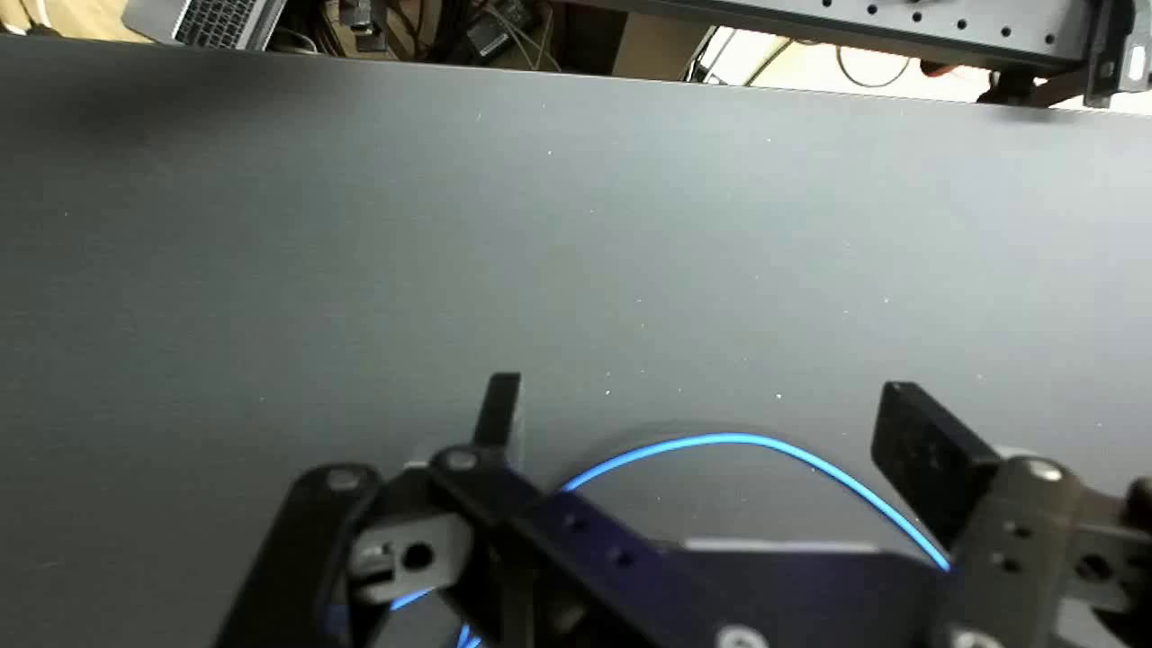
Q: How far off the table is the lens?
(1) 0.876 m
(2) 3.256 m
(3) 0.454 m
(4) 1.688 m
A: 3
